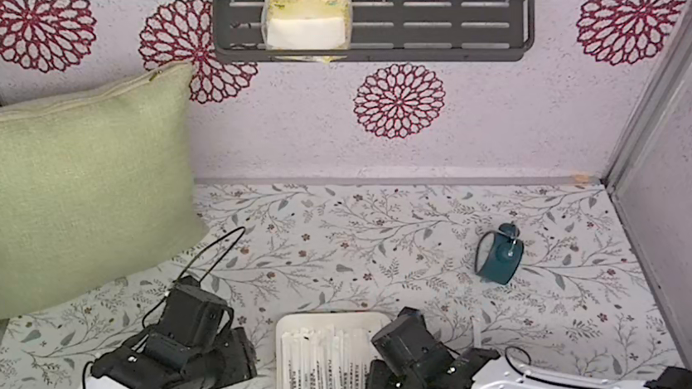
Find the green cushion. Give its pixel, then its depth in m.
(93, 185), 0.834 m
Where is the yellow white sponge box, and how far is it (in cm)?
(309, 22), 92.1 cm
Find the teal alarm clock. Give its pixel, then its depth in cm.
(506, 248), 102.3 cm
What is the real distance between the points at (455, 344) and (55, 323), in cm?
66.6
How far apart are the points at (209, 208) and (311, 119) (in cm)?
26.2
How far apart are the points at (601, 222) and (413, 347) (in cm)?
65.6
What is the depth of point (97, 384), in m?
0.58
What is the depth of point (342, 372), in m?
0.96
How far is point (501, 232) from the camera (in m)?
1.05
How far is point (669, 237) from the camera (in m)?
1.12
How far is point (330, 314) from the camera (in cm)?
104.8
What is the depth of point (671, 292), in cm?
112.4
